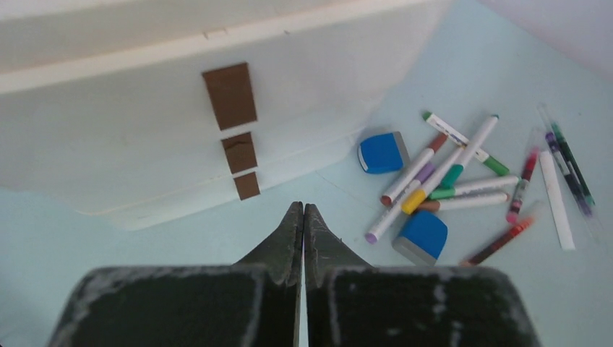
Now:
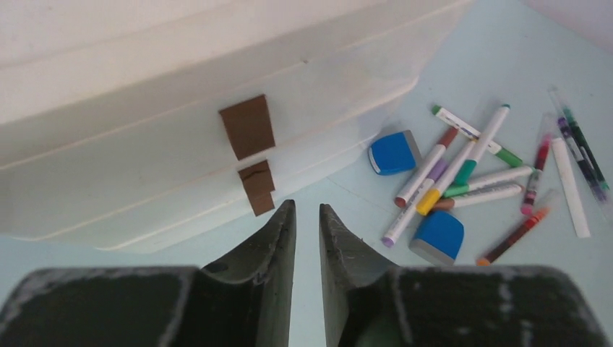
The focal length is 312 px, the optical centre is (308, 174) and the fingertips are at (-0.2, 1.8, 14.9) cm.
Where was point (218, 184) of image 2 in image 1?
[201, 156]
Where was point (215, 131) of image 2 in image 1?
[198, 94]
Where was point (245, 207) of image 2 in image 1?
[231, 189]
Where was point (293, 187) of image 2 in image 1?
[281, 176]
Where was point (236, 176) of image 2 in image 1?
[219, 148]
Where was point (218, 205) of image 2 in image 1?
[203, 181]
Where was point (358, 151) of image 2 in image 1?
[346, 146]
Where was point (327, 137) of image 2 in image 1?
[312, 118]
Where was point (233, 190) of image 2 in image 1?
[217, 165]
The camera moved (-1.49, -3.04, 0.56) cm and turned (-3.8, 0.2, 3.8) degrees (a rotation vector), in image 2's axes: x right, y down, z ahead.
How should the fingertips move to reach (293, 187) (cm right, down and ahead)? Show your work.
Same point in image 1: (281, 176)
Lens distortion: small
Corrected for the turn = (281, 176) rotated by (3.8, -0.2, -3.8) degrees = (279, 157)
Parallax in y = 157 - 187 = -30 px
Pixels from centre = 157 - 174 = -17 px
Depth = (focal length * move down - pixels from centre * move ahead) / parallax = (312 * (-3.04) - (-17) * 0.56) / (-30) = (-948.48 - (-9.52)) / (-30) = -938.96 / (-30) = 31.3 cm
Right of the camera = (x - centre x) * depth / focal length = (293 - 308) * 31.3 / 312 = -1.5 cm
Down from the camera = (y - centre y) * depth / focal length = (187 - 174) * 31.3 / 312 = 1.3 cm
Offset = (right, down, depth) - fingertips = (-1.5, 1.3, 31.3) - (-0.2, 1.8, 14.9) = (-1.3, -0.5, 16.4) cm
Would the fingertips close on that exact spot? no
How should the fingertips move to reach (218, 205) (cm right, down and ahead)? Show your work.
Same point in image 1: (203, 181)
Lens distortion: small
Corrected for the turn = (203, 181) rotated by (3.8, -0.2, -3.8) degrees = (202, 167)
Parallax in y = 167 - 205 = -38 px
Pixels from centre = 167 - 174 = -7 px
Depth = (focal length * move down - pixels from centre * move ahead) / parallax = (312 * (-3.04) - (-7) * 0.56) / (-38) = (-948.48 - (-3.92)) / (-38) = -944.56 / (-38) = 24.9 cm
Right of the camera = (x - centre x) * depth / focal length = (218 - 308) * 24.9 / 312 = -7.2 cm
Down from the camera = (y - centre y) * depth / focal length = (205 - 174) * 24.9 / 312 = 2.5 cm
Offset = (right, down, depth) - fingertips = (-7.2, 2.5, 24.9) - (-0.2, 1.8, 14.9) = (-7.0, 0.7, 10.0) cm
Would the fingertips close on that exact spot? no
